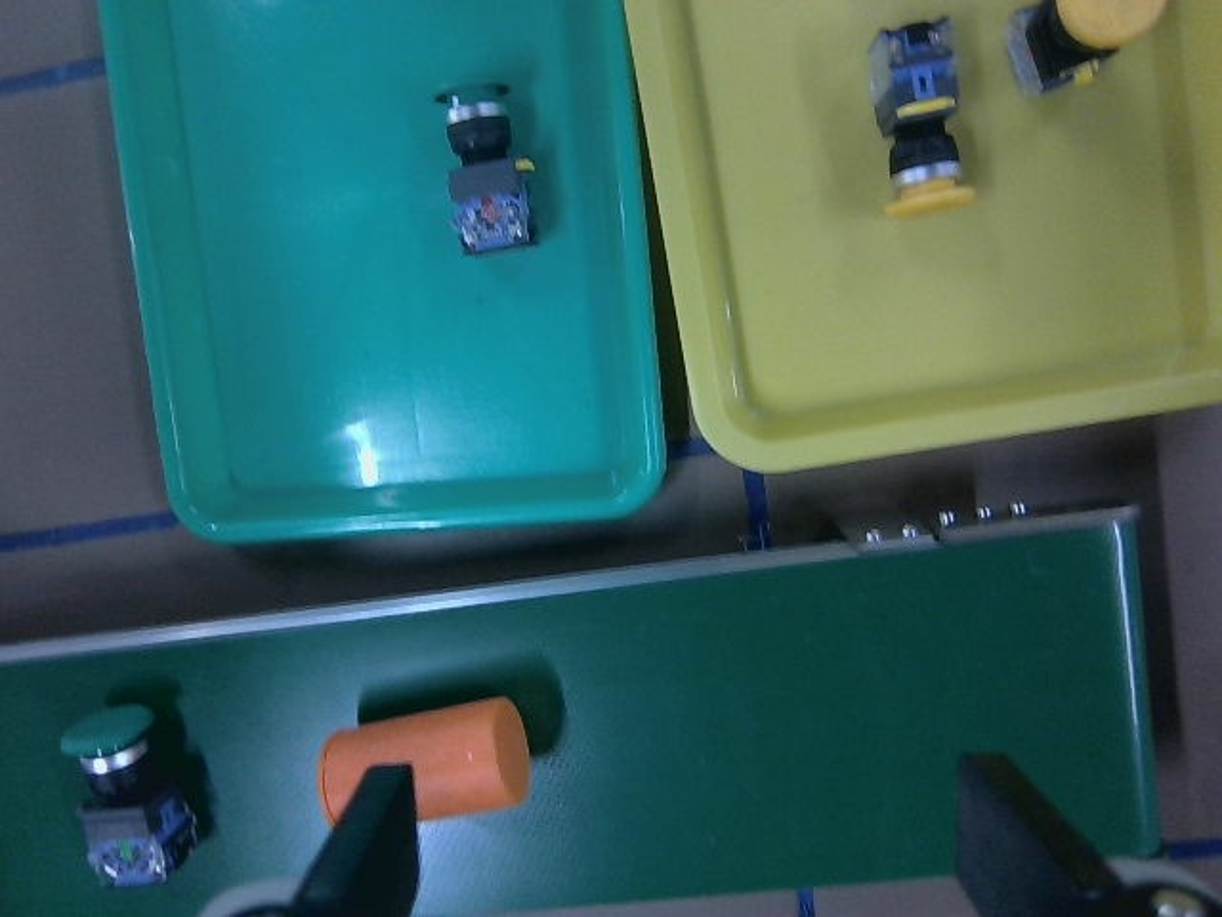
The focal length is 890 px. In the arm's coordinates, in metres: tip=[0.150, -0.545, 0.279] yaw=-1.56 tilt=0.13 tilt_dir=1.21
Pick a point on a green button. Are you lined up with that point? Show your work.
Green button: pixel (107, 730)
Going straight down, the gripper lands at: (706, 557)
Error right in the image ≈ -0.267 m
Error up in the image ≈ -0.075 m
Image right, in the arm's axes = (cos(yaw), sin(yaw)) = (cos(-1.56), sin(-1.56)) = (0.011, -1.000)
Image up, in the arm's axes = (-sin(yaw), cos(yaw)) = (1.000, 0.011)
Move = error right · image right + error up · image up = -0.267 · (0.011, -1.000) + (-0.075) · (1.000, 0.011) = (-0.078, 0.266) m
New position = tip + move = (0.150, -0.545) + (-0.078, 0.266) = (0.072, -0.279) m
Length of the move = √((-0.078)² + 0.266²) = 0.277 m
Lined up (within 0.02 m)? 0.277 ≥ 0.02, so no
